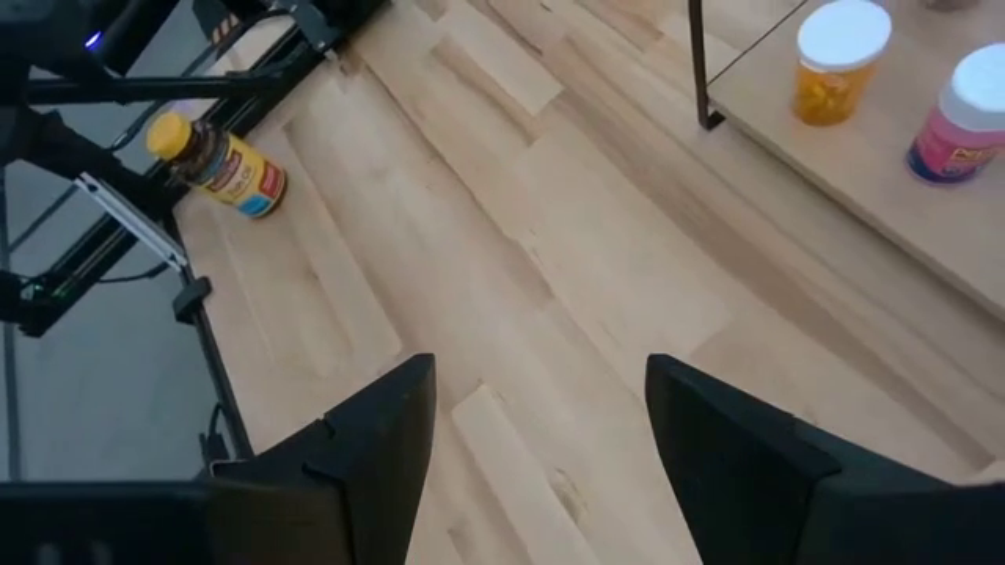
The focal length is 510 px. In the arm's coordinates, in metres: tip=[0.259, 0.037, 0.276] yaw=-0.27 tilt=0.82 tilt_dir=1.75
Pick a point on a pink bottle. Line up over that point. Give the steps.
Pink bottle: pixel (961, 138)
Spot straight below the gripper: (687, 445)
Gap right in the image ≈ 0.163 m
Gap up in the image ≈ 0.145 m
Image right, in the arm's axes = (cos(yaw), sin(yaw)) = (cos(-0.27), sin(-0.27)) = (0.964, -0.267)
Image up, in the arm's axes = (-sin(yaw), cos(yaw)) = (0.267, 0.964)
Move = gap right * image right + gap up * image up = 0.163 * (0.964, -0.267) + 0.145 * (0.267, 0.964) = (0.196, 0.096) m
Target = tip + move = (0.259, 0.037) + (0.196, 0.096) = (0.455, 0.133) m
Length of the move = sqrt(0.196^2 + 0.096^2) = 0.218 m
Lined up before moving (within 0.02 m)? 0.218 >= 0.02, so no
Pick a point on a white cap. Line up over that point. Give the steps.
White cap: pixel (845, 30)
Spot straight below the gripper: (687, 445)
Gap right in the image ≈ 0.123 m
Gap up in the image ≈ 0.218 m
Image right, in the arm's axes = (cos(yaw), sin(yaw)) = (cos(-0.27), sin(-0.27)) = (0.964, -0.267)
Image up, in the arm's axes = (-sin(yaw), cos(yaw)) = (0.267, 0.964)
Move = gap right * image right + gap up * image up = 0.123 * (0.964, -0.267) + 0.218 * (0.267, 0.964) = (0.177, 0.177) m
Target = tip + move = (0.259, 0.037) + (0.177, 0.177) = (0.436, 0.214) m
Length of the move = sqrt(0.177^2 + 0.177^2) = 0.250 m
Lined up before moving (within 0.02 m)? 0.250 >= 0.02, so no
